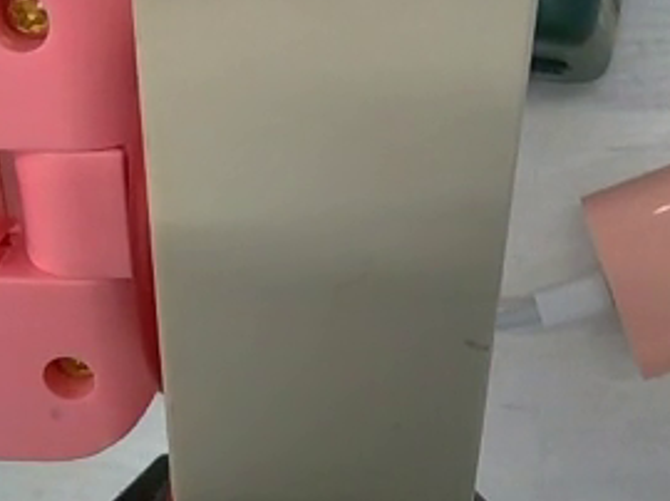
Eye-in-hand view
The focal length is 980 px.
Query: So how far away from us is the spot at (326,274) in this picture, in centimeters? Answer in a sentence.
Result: The spot at (326,274) lies at roughly 8.2 cm from the camera.
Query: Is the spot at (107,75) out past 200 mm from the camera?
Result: No.
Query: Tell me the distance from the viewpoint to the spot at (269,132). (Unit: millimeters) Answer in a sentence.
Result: Relative to the camera, the spot at (269,132) sits at a depth of 77 mm.
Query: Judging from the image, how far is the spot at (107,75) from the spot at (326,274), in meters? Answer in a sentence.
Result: The segment joining the spot at (107,75) and the spot at (326,274) has a length of 0.029 m.
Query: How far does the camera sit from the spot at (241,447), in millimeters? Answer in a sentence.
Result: Along the camera's viewing axis, the spot at (241,447) is 89 mm out.
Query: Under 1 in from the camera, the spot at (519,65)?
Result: No.
